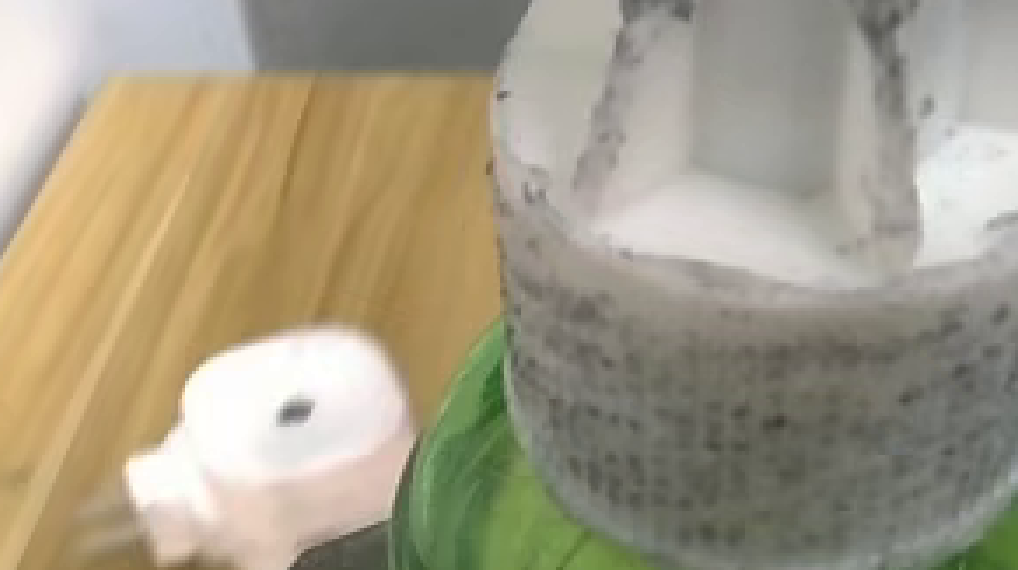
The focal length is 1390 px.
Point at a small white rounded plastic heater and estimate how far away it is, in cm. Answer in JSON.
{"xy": [267, 449], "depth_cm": 33.2}
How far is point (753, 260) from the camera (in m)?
0.051
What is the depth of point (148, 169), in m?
0.500
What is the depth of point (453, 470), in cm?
7.3
